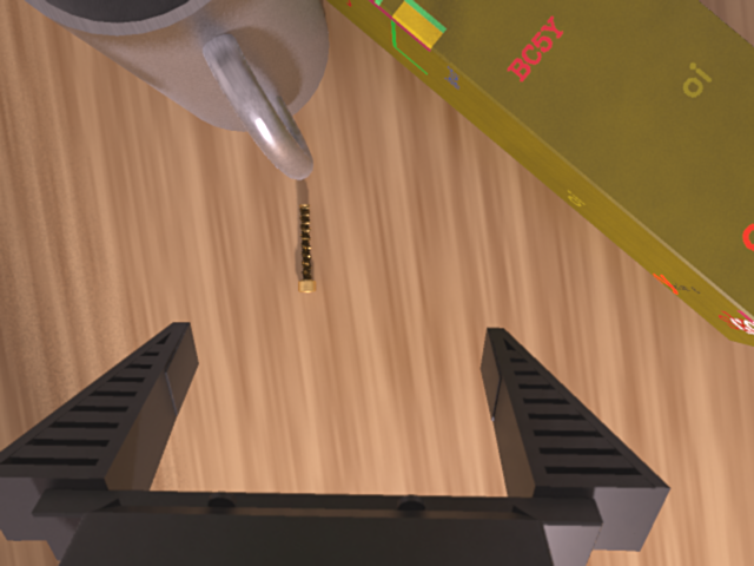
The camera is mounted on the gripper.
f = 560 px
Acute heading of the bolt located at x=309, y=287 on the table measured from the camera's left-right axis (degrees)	88°
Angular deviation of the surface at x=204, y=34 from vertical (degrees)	0°
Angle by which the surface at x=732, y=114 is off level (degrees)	0°
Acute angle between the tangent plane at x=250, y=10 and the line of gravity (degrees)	0°
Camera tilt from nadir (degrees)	4°
